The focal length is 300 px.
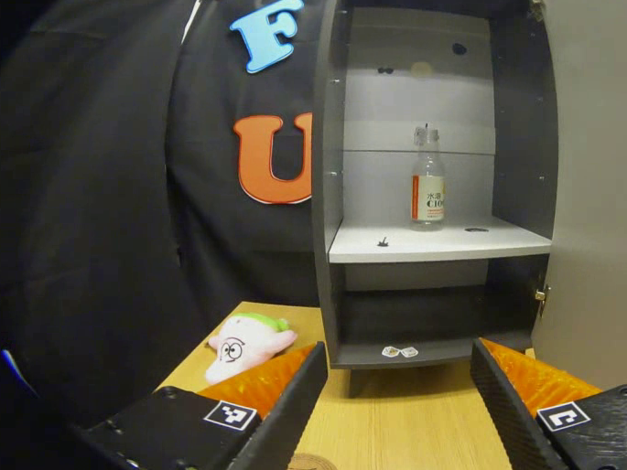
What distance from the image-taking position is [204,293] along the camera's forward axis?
37.76 inches

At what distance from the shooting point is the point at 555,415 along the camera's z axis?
0.05 metres

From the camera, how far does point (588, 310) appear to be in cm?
23.5

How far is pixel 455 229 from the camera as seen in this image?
465 mm

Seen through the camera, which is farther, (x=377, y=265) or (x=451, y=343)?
(x=377, y=265)

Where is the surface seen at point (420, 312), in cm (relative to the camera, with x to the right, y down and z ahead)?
(19.8, 17.4, 52.1)

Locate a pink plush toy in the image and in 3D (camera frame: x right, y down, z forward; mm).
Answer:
(248, 342), at (-142, 236, 540)

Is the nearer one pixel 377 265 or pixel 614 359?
pixel 614 359

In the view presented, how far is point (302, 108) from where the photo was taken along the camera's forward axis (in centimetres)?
76.5

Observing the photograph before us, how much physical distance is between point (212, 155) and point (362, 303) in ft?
2.10

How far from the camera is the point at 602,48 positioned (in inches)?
5.63

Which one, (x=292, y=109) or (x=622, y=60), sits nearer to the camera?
(x=622, y=60)

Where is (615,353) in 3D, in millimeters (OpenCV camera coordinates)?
(319, 171, 170)

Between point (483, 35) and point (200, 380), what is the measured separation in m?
1.10

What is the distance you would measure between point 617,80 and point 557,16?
0.632 ft

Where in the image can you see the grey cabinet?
(327, 161)

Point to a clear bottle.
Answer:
(427, 184)

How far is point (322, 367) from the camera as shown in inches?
5.73

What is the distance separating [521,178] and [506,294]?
0.877ft

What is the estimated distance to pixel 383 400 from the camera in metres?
0.43

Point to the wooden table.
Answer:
[411,435]
